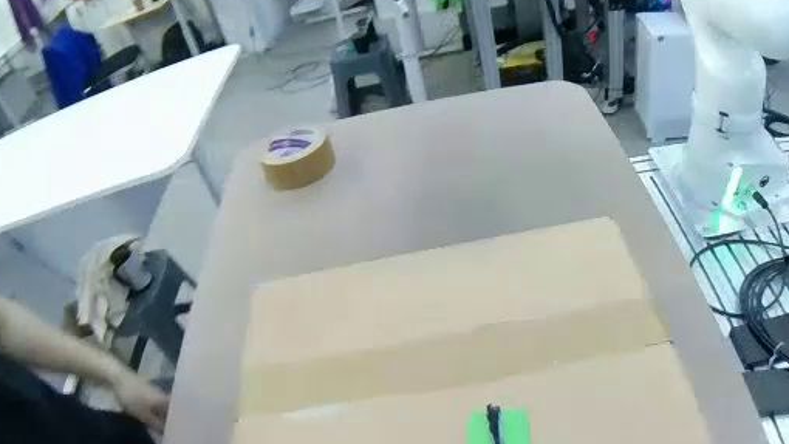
**Question:** Can you tell how far the cardboard box is from the camera?
**Answer:** approx. 440 millimeters

**Question:** In the real world, how wide is the tape roll?
**Answer:** approx. 105 millimeters

**Question:** What depth does the camera see the tape roll at?
**Answer:** approx. 754 millimeters

